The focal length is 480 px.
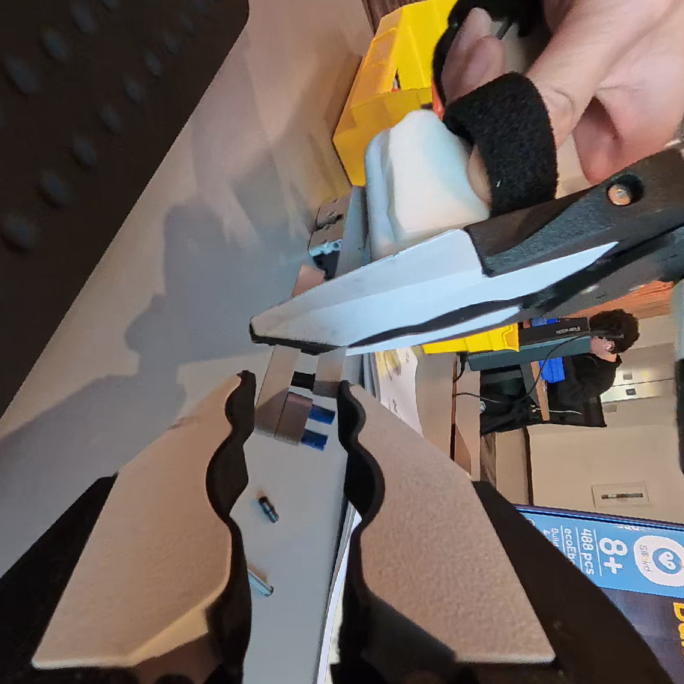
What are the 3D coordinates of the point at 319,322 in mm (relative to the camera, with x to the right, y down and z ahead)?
(-8, -4, 142)

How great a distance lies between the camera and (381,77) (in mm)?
425

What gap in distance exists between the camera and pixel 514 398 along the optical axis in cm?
285.4

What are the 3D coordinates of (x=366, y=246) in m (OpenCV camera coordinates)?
(0.007, -0.031, 0.177)

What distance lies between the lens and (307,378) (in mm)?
147

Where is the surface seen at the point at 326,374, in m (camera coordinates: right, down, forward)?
(-0.006, 0.011, 0.145)

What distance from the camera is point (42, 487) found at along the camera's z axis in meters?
0.14

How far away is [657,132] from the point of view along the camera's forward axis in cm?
17.9

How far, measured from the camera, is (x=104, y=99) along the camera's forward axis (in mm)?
180

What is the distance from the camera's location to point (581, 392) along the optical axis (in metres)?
2.93

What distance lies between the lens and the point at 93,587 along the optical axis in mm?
65

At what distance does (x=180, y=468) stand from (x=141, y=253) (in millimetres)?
141

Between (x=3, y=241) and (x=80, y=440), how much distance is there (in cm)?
6.7

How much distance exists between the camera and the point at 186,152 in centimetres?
25.2
